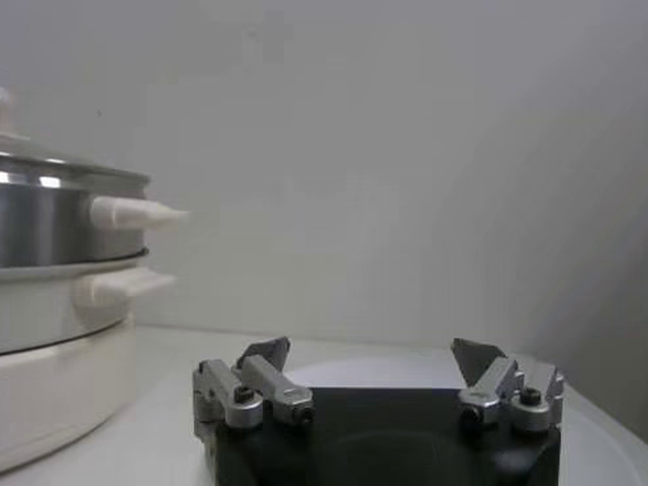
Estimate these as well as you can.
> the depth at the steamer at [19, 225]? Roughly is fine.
approx. 29 cm
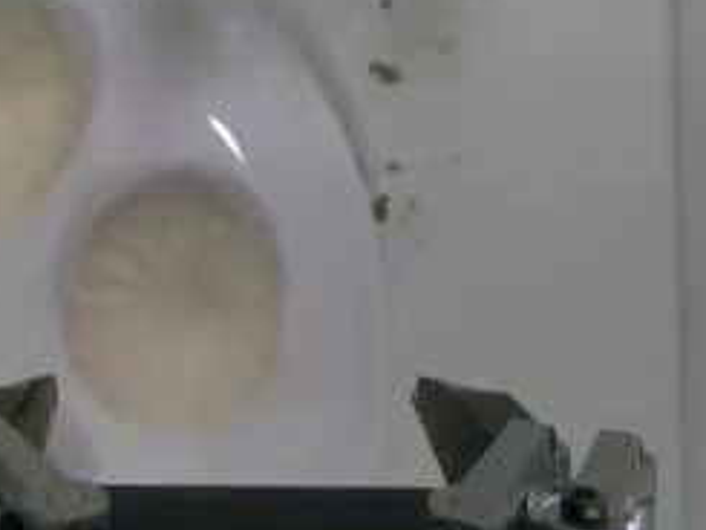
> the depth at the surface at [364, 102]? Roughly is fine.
approx. 39 cm
